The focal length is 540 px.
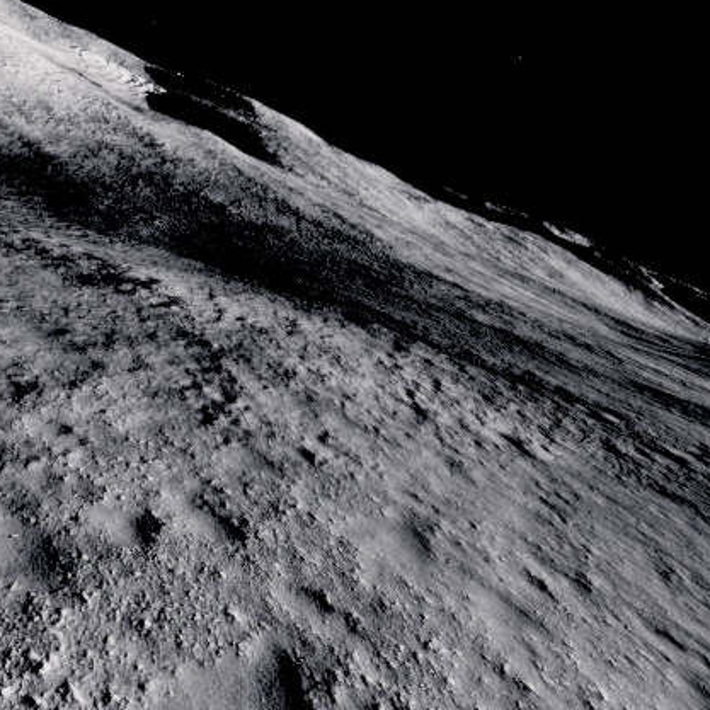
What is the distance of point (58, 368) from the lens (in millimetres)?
9294

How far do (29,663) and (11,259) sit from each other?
55.5ft

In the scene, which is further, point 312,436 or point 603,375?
point 603,375

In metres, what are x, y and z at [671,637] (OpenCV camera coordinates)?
(4.62, 4.11, 8.69)

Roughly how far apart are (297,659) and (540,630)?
3.72 metres

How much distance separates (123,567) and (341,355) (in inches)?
613

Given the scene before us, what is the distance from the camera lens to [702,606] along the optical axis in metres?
10.3

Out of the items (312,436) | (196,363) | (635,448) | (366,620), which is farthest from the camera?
(635,448)

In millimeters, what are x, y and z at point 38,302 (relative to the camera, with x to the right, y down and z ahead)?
(-7868, -1325, 12940)

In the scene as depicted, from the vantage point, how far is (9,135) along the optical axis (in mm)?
67953

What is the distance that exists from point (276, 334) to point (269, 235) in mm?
49414

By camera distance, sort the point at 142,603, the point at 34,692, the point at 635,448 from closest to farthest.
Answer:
the point at 34,692 → the point at 142,603 → the point at 635,448

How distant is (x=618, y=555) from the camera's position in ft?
36.4

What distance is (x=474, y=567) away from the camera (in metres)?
8.26

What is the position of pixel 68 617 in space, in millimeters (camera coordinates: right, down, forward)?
(-2348, 2126, 4473)

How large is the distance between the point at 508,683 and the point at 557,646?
144 cm

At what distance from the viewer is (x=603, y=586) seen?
31.1 ft

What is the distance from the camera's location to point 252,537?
21.9 ft

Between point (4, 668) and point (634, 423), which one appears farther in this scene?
point (634, 423)

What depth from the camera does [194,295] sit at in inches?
940

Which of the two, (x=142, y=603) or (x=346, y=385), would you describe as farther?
(x=346, y=385)

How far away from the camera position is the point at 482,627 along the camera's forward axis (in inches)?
270

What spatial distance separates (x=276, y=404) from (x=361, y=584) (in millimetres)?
5883
